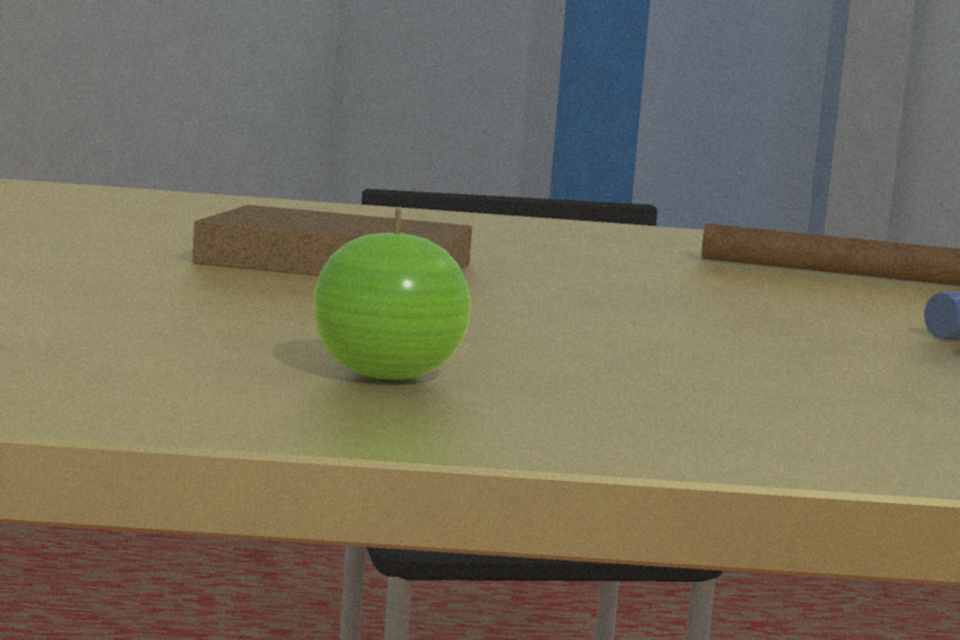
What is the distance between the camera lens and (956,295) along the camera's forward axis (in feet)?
2.85

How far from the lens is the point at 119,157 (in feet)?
13.40

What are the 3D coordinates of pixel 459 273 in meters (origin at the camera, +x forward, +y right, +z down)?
(0.662, -0.008, -0.019)

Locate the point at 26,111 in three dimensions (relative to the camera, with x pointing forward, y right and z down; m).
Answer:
(3.816, -1.056, -0.485)

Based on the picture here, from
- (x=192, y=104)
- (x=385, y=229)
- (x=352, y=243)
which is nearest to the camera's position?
(x=352, y=243)

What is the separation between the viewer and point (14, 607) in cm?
293.3

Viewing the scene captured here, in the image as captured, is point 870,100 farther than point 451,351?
Yes

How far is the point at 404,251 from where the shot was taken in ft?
2.13

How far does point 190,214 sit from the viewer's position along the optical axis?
1.17 metres

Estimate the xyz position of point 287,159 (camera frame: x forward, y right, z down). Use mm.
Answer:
(4625, -543, -453)

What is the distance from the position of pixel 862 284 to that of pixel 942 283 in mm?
63

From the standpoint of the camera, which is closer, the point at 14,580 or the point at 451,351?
the point at 451,351

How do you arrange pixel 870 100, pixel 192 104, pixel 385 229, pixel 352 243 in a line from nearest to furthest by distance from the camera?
pixel 352 243
pixel 385 229
pixel 870 100
pixel 192 104

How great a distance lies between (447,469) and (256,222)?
43.6 centimetres

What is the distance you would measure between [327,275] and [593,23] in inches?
118.40

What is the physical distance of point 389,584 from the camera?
194.3cm

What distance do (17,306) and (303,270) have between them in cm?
20.1

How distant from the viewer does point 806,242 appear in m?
1.10

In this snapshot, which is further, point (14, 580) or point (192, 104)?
point (192, 104)

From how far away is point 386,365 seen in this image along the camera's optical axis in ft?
2.13

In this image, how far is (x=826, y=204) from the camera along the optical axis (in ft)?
12.53

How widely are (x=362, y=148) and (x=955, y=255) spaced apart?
371.5cm

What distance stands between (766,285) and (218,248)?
0.34 m
